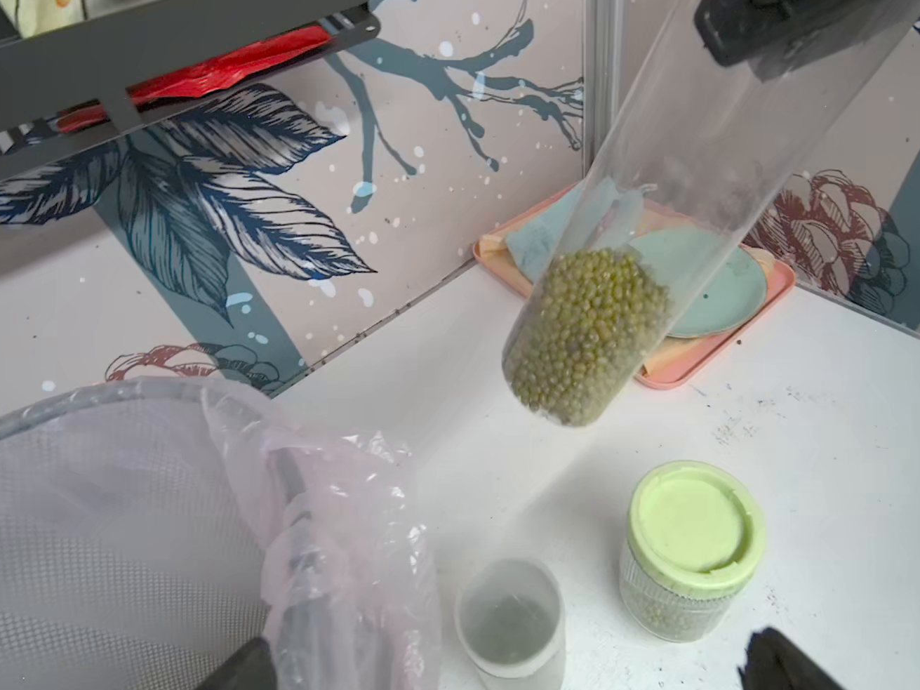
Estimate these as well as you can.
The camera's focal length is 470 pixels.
Operator: If the camera panned left, would the pale green lid's distance from the centre of the view grow?
Robot: yes
Operator: With sorted(objs, key=lambda o: o.x), would the pale green lid appear before or after a detection at the image's centre column?
Robot: after
